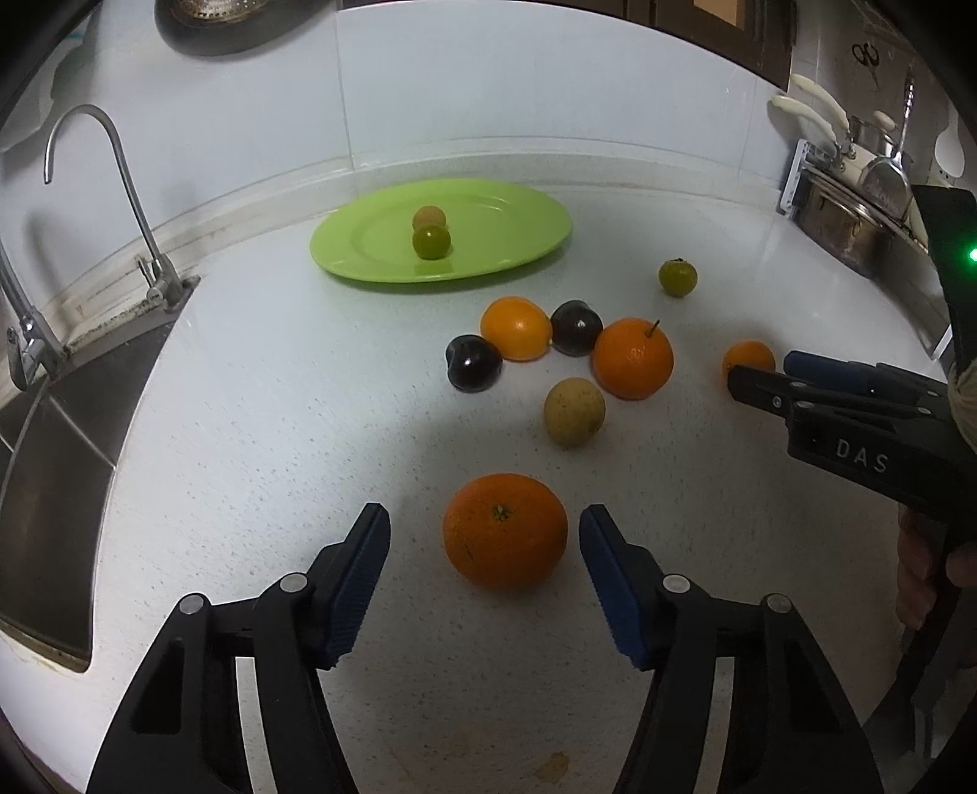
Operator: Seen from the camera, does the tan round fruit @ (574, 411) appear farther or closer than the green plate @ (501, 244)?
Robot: Closer.
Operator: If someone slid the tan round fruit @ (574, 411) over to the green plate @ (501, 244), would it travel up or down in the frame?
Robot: Up.
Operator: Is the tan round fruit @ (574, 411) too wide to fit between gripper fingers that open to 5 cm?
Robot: No.
